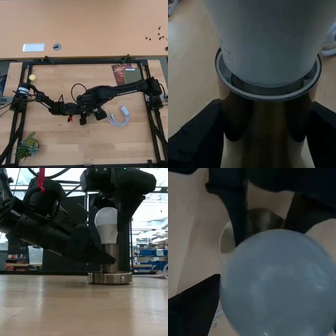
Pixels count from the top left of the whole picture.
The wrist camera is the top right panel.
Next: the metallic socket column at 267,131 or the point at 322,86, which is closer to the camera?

the metallic socket column at 267,131

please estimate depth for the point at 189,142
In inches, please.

2.6 inches

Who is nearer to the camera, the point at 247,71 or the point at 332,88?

the point at 247,71

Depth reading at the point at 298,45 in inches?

2.4 inches

